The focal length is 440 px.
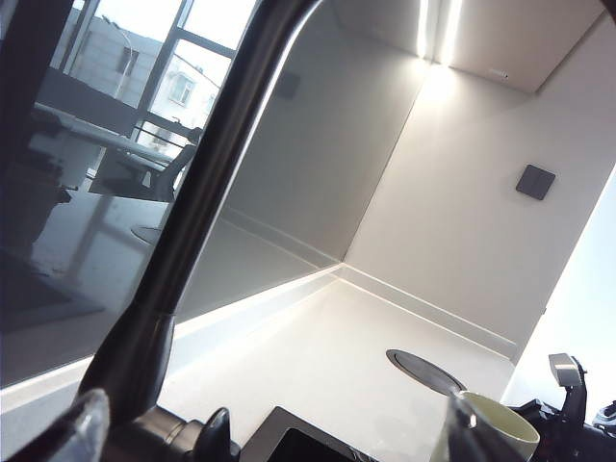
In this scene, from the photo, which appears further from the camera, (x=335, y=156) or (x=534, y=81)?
(x=534, y=81)

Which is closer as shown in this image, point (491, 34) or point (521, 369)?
point (491, 34)

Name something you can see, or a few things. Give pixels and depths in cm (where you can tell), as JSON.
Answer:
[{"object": "mug", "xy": [517, 446]}, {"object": "round cap", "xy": [423, 369], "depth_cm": 84.7}, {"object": "faucet", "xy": [208, 184], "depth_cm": 21.7}, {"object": "sink", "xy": [299, 442], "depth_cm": 44.2}]

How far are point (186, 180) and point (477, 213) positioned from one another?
4.079 ft

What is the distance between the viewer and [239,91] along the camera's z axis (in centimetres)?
21.5

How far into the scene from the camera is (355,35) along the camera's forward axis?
0.676 m

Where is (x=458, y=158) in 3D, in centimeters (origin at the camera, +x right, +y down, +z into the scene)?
(43.8, -22.7, 134.7)

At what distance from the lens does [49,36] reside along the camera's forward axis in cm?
21.8

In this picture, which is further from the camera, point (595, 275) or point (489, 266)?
point (595, 275)

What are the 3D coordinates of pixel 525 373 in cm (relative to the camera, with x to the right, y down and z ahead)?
(56.6, 38.5, 119.2)

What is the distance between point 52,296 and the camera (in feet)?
0.953

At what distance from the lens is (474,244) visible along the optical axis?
1331mm

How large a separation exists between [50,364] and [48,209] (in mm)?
121

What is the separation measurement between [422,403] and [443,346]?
18.17 inches

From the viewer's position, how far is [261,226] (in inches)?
24.31

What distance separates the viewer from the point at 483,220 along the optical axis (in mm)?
1326

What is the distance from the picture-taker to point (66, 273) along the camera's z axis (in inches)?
11.59

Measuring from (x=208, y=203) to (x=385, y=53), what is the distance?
0.764 metres
